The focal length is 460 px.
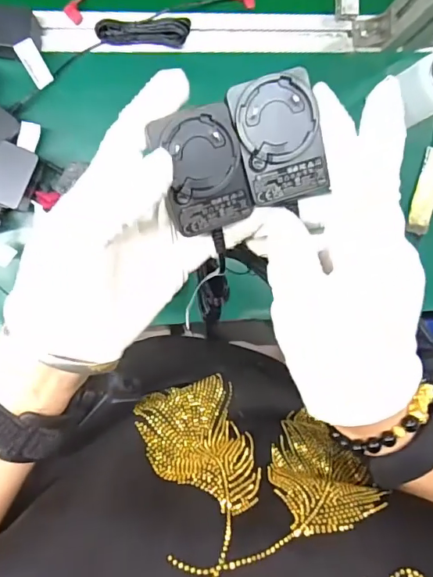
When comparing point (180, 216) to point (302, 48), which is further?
point (302, 48)

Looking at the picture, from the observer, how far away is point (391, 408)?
0.742ft

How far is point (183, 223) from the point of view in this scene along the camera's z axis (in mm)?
232

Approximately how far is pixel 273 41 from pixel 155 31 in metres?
0.141

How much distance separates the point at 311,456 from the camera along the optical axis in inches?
10.76

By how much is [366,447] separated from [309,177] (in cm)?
13.8

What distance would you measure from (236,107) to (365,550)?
0.653 ft

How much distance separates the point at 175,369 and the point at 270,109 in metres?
0.346

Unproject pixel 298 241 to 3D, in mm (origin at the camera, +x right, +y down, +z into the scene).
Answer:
(41, -23, 233)

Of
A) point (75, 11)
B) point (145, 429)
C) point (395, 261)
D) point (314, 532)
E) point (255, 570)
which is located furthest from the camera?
point (75, 11)

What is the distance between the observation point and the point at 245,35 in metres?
0.526

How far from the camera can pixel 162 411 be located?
26.0cm

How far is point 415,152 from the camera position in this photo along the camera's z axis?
528 mm

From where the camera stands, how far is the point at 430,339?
0.896ft

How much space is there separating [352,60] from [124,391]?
45.2cm

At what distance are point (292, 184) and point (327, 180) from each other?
0.017 m

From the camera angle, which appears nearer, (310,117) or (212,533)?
(212,533)

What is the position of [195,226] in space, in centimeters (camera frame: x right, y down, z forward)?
(-1.1, -3.1, 23.4)

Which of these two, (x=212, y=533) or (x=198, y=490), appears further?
(x=198, y=490)

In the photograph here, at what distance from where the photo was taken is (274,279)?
0.754ft

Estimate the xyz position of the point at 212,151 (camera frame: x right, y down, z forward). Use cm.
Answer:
(-0.2, -6.6, 22.2)

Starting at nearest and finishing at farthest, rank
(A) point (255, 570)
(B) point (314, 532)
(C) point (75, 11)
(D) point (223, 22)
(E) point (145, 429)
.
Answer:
1. (A) point (255, 570)
2. (B) point (314, 532)
3. (E) point (145, 429)
4. (C) point (75, 11)
5. (D) point (223, 22)

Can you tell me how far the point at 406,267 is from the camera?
21.7 cm
